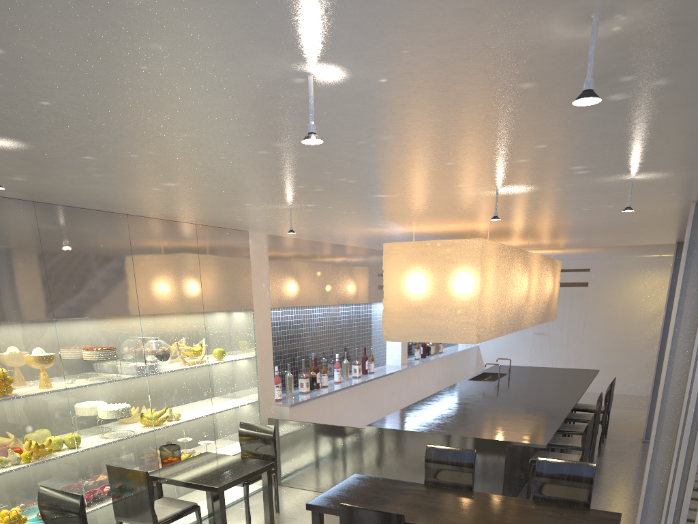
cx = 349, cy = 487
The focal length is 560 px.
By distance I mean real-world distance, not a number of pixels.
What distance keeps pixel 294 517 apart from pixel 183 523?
0.48m

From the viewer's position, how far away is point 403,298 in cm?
248

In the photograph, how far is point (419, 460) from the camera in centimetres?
255

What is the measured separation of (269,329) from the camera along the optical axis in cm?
279

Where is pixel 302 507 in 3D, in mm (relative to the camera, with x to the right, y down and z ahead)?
(-219, 93, 2671)

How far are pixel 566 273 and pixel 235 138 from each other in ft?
16.8

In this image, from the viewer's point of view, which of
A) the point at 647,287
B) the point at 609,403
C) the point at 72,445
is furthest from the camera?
the point at 647,287

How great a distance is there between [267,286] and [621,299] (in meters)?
3.91

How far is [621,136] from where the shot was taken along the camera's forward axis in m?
1.01

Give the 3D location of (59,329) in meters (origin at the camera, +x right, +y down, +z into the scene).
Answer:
(-0.92, -0.50, 1.78)

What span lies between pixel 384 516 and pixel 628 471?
7.29 ft

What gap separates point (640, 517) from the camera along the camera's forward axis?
6.99 feet

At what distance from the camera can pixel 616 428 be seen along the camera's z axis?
413cm

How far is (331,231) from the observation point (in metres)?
2.57

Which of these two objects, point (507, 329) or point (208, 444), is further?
point (507, 329)

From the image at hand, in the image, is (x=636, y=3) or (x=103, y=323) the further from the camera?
(x=103, y=323)

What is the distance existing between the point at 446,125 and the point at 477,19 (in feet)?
1.28

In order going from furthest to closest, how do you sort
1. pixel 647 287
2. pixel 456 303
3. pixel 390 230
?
pixel 647 287, pixel 390 230, pixel 456 303

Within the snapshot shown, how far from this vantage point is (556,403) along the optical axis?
3.10 meters

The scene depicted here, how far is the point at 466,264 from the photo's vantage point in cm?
231

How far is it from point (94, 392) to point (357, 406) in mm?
1917

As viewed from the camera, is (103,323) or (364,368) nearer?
(103,323)

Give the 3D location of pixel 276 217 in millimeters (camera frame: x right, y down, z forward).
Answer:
(-269, -998, 2077)
